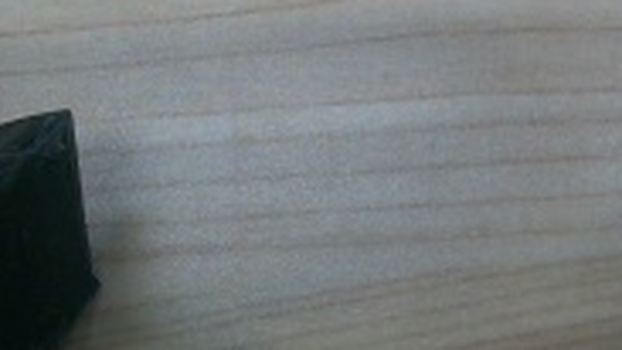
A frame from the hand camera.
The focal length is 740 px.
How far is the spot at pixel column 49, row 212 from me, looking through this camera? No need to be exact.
About 8 centimetres.

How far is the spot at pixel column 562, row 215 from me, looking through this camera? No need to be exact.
About 10 centimetres.

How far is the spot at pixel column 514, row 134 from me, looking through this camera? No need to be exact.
About 10 centimetres.

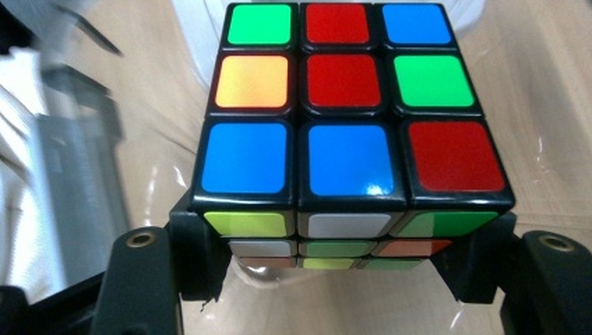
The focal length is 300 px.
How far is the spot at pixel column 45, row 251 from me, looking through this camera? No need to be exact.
About 22 centimetres.

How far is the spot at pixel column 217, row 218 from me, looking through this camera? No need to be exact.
About 7 centimetres.

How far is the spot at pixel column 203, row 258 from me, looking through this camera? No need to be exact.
About 7 centimetres.

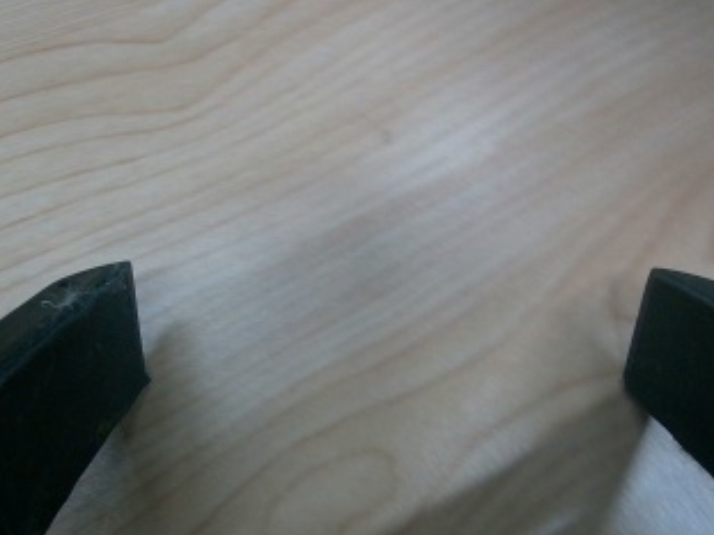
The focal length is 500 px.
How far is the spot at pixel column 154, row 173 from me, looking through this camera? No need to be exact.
About 11 centimetres.

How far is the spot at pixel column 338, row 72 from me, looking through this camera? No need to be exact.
About 13 centimetres.

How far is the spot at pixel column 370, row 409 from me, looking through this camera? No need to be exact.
About 9 centimetres.

